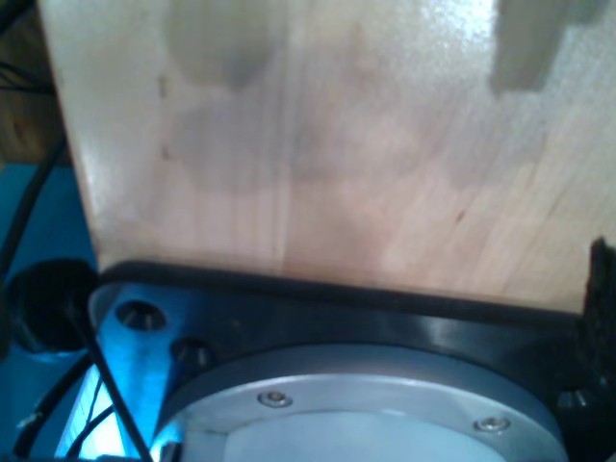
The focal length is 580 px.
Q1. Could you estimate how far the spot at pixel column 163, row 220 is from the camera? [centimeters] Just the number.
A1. 12.5

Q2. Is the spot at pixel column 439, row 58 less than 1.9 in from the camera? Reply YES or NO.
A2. NO

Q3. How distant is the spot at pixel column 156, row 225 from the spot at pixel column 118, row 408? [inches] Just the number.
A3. 1.9

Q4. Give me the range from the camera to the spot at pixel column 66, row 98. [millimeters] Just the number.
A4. 105

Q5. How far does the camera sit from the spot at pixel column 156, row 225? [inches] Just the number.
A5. 5.0

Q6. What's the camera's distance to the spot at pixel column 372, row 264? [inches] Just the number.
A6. 5.1

